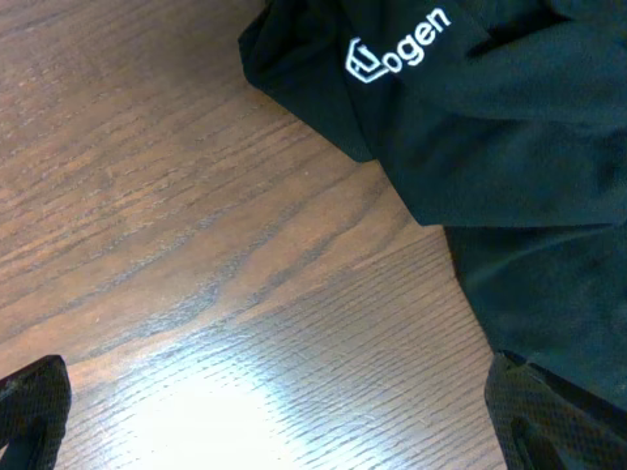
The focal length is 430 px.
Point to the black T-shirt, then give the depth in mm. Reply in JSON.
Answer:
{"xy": [551, 170], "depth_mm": 220}

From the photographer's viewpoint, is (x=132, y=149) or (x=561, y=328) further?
(x=561, y=328)

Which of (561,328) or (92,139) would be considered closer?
(92,139)

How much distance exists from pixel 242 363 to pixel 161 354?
4.6 cm

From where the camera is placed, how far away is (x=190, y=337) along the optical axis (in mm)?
232

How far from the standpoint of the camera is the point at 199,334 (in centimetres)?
23.3

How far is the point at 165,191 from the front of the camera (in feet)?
0.740

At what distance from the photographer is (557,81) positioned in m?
0.200

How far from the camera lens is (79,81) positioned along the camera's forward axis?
0.215 meters

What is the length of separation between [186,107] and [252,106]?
3.6 centimetres

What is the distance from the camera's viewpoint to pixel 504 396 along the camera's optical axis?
91 mm

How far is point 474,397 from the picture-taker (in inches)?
10.34

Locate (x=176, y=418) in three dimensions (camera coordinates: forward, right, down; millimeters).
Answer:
(233, -77, 104)

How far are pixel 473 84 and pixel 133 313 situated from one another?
204mm

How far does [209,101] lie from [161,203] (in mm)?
62

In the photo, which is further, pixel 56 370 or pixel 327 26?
pixel 327 26

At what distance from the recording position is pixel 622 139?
8.89 inches

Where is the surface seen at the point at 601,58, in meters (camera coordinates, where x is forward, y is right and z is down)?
(0.205, 0.131, -0.081)
